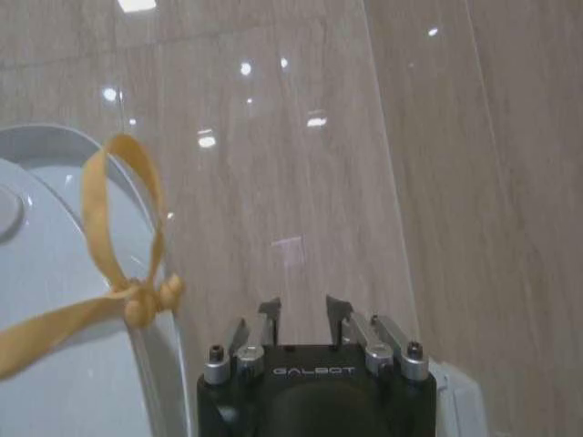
- Does the spot at (234,126) sit beyond the 18 inches mark from the camera?
- Yep.
- Tell me the distance from the viewpoint to the spot at (286,38). Measure in inches.
- 25.2 inches.
- How far from the camera would you say the spot at (265,121) is, in inches?
- 24.2 inches.
- The spot at (127,29) — depth, in inches?
- 24.3 inches.
- The spot at (46,213) — depth, in inches?
- 8.9 inches.
